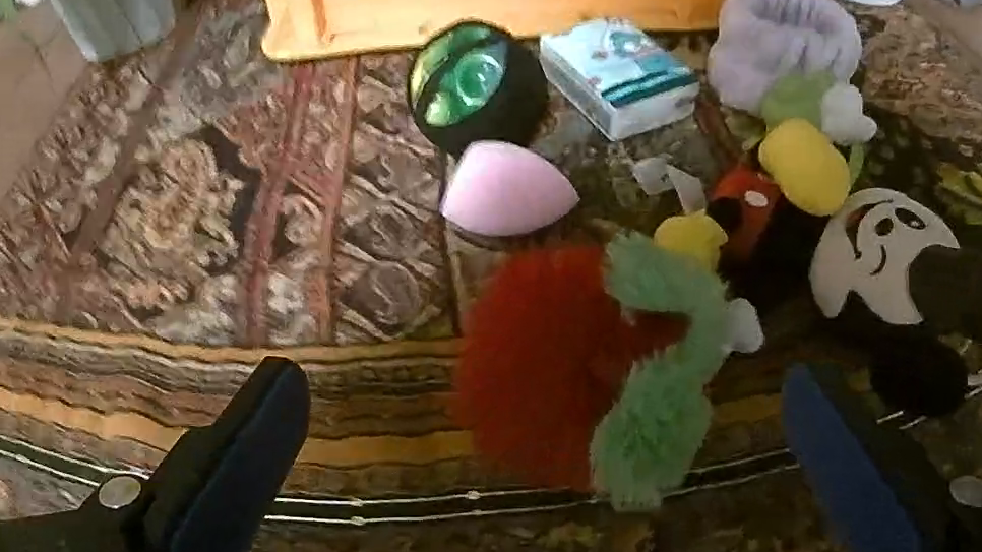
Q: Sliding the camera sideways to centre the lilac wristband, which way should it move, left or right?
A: right
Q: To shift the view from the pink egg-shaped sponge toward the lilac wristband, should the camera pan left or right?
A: right
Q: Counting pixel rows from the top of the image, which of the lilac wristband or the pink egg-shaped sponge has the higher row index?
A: the pink egg-shaped sponge
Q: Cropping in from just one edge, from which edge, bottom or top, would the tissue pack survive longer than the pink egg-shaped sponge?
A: bottom
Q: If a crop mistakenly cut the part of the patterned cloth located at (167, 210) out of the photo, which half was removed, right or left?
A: left
